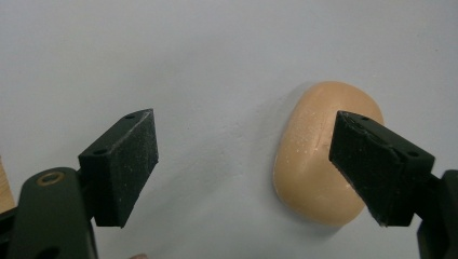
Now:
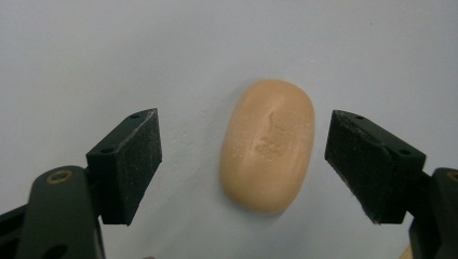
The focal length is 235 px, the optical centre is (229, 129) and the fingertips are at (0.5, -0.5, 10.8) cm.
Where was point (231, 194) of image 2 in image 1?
[286, 197]
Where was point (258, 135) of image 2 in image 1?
[326, 132]
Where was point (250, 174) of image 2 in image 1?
[314, 174]
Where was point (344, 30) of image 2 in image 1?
[407, 52]
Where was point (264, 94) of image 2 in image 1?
[327, 94]
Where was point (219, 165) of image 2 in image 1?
[275, 162]
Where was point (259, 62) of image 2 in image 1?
[319, 66]
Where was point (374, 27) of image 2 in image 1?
[439, 54]
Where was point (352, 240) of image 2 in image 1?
out of view
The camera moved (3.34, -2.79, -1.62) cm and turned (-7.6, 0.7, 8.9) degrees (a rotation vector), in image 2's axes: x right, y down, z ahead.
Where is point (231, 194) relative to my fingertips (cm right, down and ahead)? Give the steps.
Same point in image 1: (286, 197)
Lens distortion: small
Without the rotation = (286, 197) rotated by (7.6, -0.7, -8.9) degrees = (289, 155)
Parallax in x = 289 - 231 = 58 px
Pixels from centre = 289 - 229 = 60 px
Depth = (focal length * move right - pixels from centre * move ahead) / parallax = (235 * 3.34 - 60 * (-1.62)) / 58 = (784.9 - (-97.2)) / 58 = 882.1 / 58 = 15.2 cm
Right of the camera = (x - centre x) * depth / focal length = (231 - 229) * 15.2 / 235 = 0.1 cm
Down from the camera = (y - centre y) * depth / focal length = (194 - 129) * 15.2 / 235 = 4.2 cm
From the fingertips = (right, down, depth) - fingertips = (0.1, 4.2, 15.2) - (0.5, -0.5, 10.8) = (-0.4, 4.7, 4.4) cm
Between the fingers? no
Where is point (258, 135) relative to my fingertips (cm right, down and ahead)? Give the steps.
Same point in image 1: (326, 132)
Lens distortion: small
Without the rotation = (326, 132) rotated by (7.6, -0.7, -8.9) degrees = (321, 86)
Parallax in x = 321 - 258 = 63 px
Pixels from centre = 321 - 229 = 92 px
Depth = (focal length * move right - pixels from centre * move ahead) / parallax = (235 * 3.34 - 92 * (-1.62)) / 63 = (784.9 - (-149.04)) / 63 = 933.94 / 63 = 14.8 cm
Right of the camera = (x - centre x) * depth / focal length = (258 - 229) * 14.8 / 235 = 1.8 cm
Down from the camera = (y - centre y) * depth / focal length = (135 - 129) * 14.8 / 235 = 0.4 cm
From the fingertips = (right, down, depth) - fingertips = (1.8, 0.4, 14.8) - (0.5, -0.5, 10.8) = (1.3, 0.9, 4.0) cm
Between the fingers? no
